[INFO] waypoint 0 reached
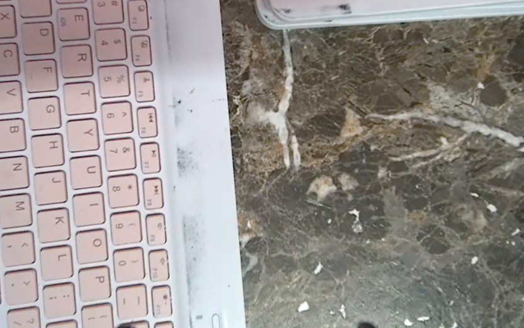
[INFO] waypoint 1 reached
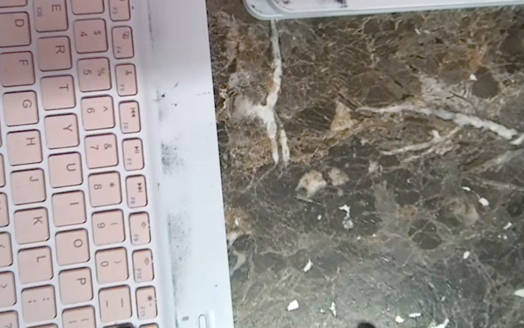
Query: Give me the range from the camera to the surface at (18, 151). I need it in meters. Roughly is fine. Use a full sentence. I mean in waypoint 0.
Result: The estimated depth of the surface at (18, 151) from the camera is 0.20 m.
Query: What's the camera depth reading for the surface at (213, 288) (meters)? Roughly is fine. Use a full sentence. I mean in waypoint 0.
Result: The camera depth at the surface at (213, 288) is 0.22 m.
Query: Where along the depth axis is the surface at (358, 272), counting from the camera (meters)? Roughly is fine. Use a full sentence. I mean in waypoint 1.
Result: The camera sees the surface at (358, 272) at a depth of 0.24 m.
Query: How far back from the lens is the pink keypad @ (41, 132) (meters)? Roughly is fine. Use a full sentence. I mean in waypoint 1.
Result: The camera sees the pink keypad @ (41, 132) at a depth of 0.19 m.
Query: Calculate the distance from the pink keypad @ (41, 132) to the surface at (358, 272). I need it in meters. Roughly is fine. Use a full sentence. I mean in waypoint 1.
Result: A straight line from the pink keypad @ (41, 132) to the surface at (358, 272) would be 0.17 m long.
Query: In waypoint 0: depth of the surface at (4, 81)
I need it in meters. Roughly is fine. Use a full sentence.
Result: The range from the camera to the surface at (4, 81) is 0.19 m.
